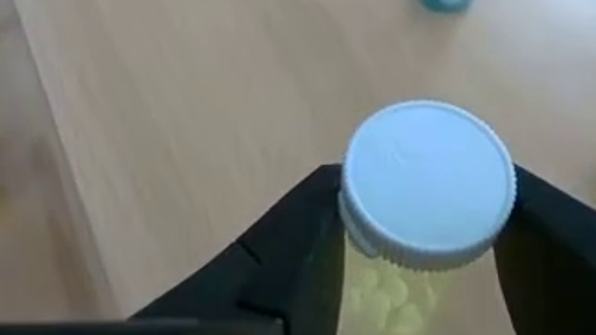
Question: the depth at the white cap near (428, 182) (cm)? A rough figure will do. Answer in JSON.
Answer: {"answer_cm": 9}

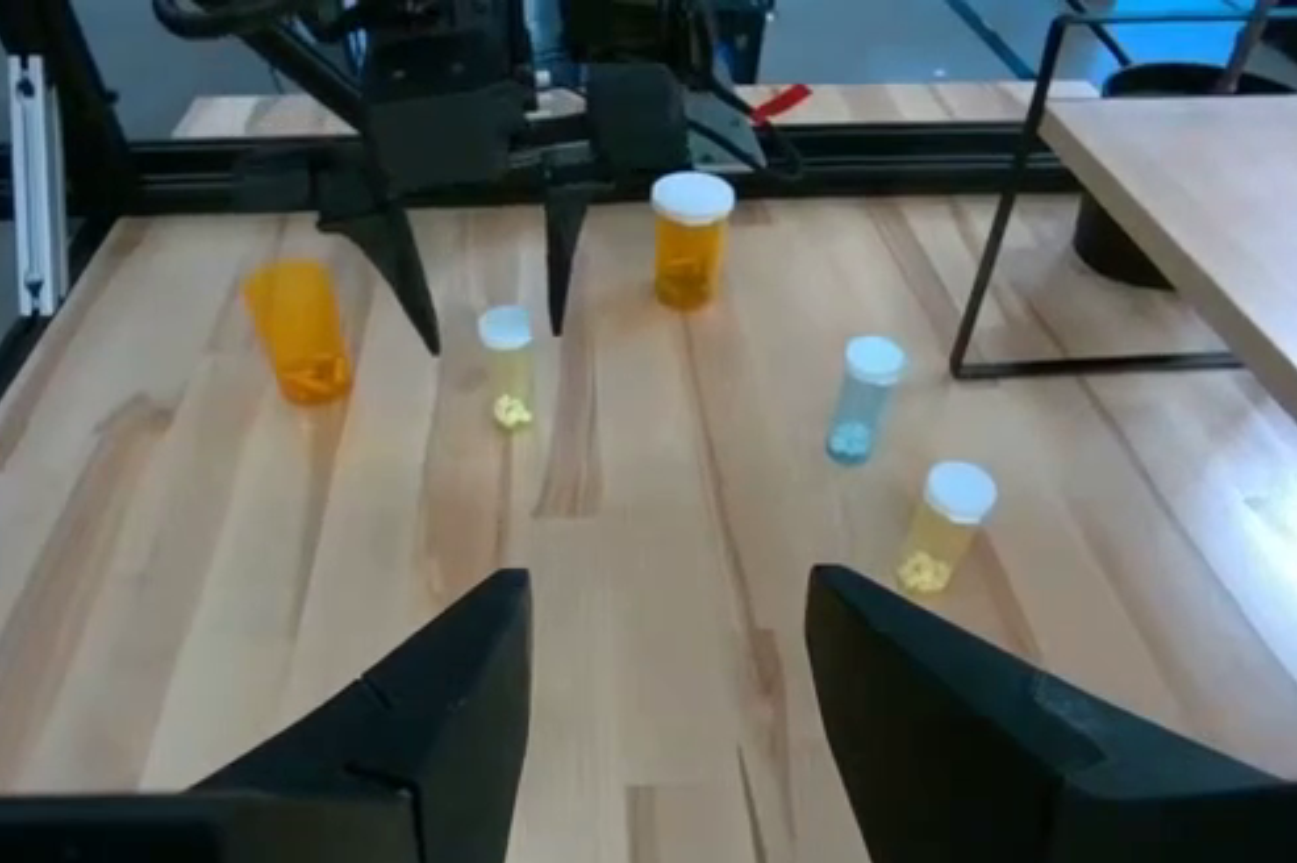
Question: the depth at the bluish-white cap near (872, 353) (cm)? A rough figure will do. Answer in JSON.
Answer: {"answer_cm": 39}

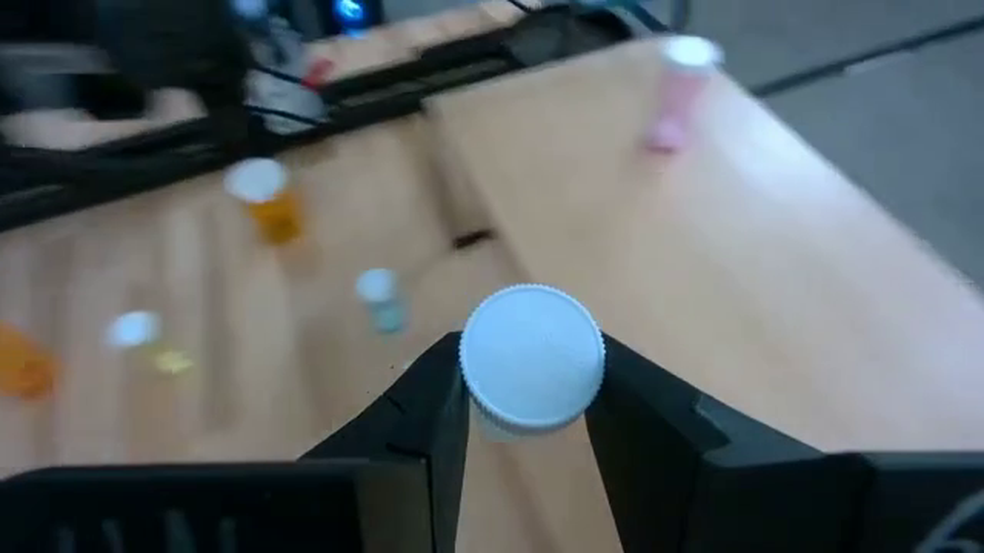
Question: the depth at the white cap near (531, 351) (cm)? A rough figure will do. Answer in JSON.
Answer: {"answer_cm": 9}

